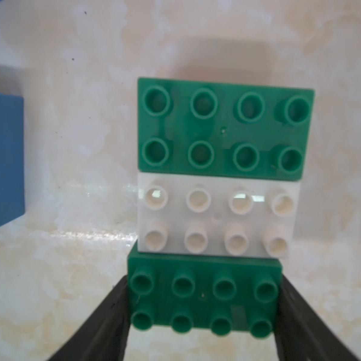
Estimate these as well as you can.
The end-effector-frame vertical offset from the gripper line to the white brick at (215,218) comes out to 4 centimeters up.
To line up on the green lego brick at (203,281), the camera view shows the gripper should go up.
